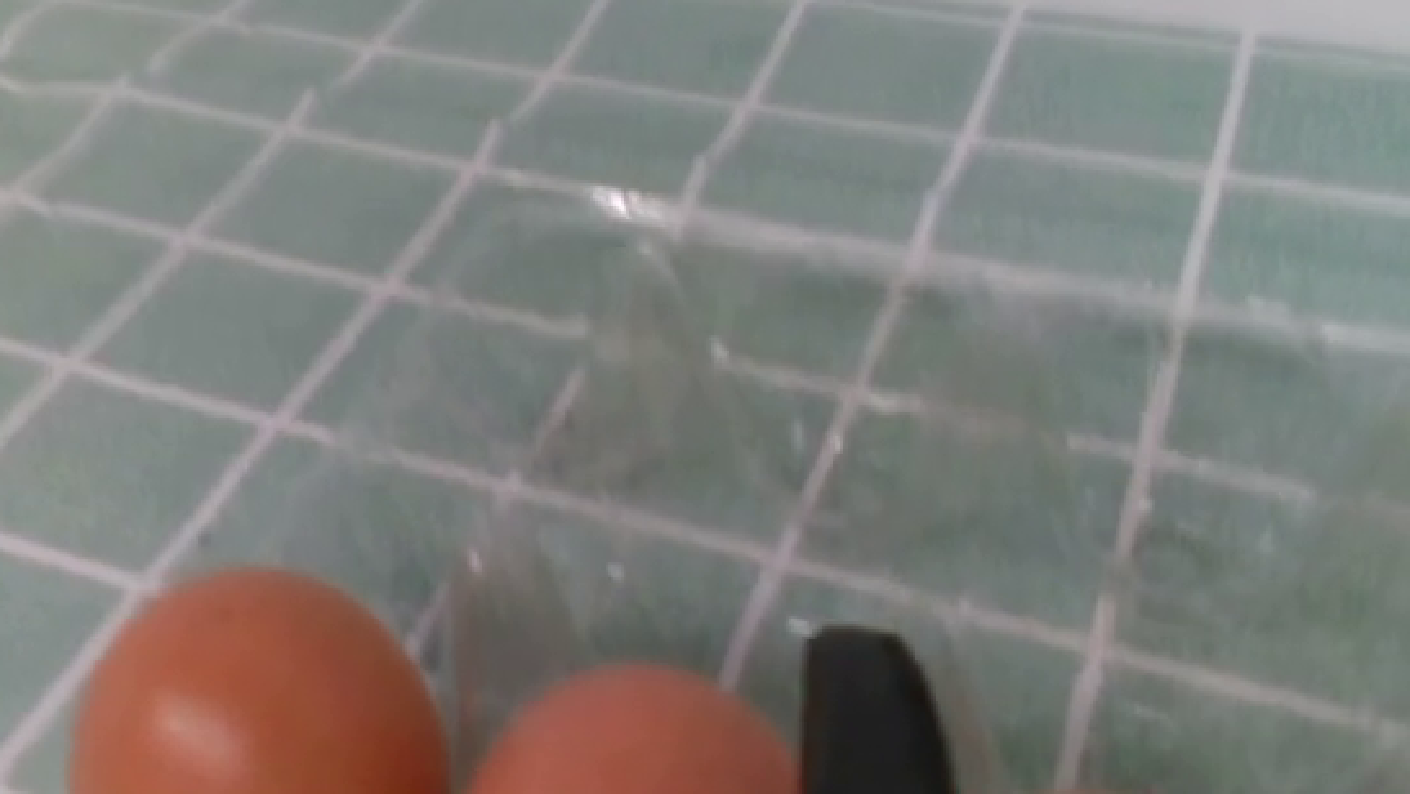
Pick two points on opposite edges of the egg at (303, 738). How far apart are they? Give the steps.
Actual size ~ 4.1 cm
Edges: (73, 738), (442, 738)
Size in the image = 442 - 73 = 369 px
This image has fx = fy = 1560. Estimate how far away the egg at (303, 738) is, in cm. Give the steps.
Distance from the camera = focal length * actual size / size in the image = 1560 * 4.1 / 369 = 17.3 cm
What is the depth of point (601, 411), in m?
0.276
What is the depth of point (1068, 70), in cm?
34.0
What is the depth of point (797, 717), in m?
0.223
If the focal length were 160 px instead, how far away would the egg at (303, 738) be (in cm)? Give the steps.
Distance from the camera = focal length * actual size / size in the image = 160 * 4.1 / 369 = 1.8 cm
